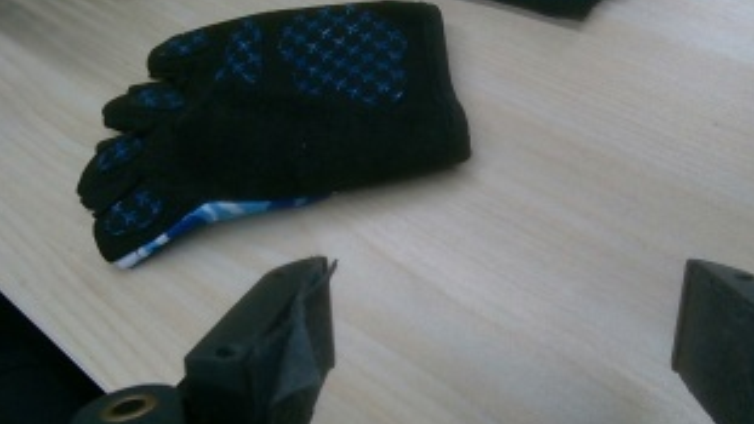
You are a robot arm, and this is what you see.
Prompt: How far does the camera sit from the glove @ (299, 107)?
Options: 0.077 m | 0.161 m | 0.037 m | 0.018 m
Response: 0.161 m

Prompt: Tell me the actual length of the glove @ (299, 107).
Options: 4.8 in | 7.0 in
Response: 4.8 in

